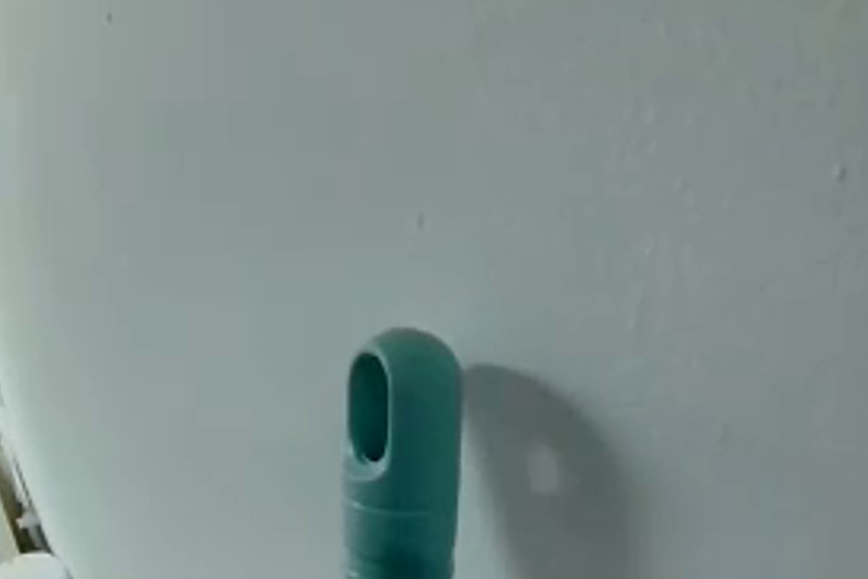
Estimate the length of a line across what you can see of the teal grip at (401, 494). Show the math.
Real size ≈ 2.3 cm
Opposite edges: (344, 493), (455, 495)
Size in pixels = sqrt((455 - 344)^2 + (495 - 493)^2) = 111 px
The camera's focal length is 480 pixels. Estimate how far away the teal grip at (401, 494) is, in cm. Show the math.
Distance from the camera = focal length * real size / size in pixels = 480 * 2.3 / 111 = 9.9 cm
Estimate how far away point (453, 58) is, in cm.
8.0
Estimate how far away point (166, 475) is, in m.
0.235
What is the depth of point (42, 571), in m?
1.269
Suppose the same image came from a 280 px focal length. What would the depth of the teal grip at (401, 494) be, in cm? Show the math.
Distance from the camera = focal length * real size / size in pixels = 280 * 2.3 / 111 = 5.8 cm
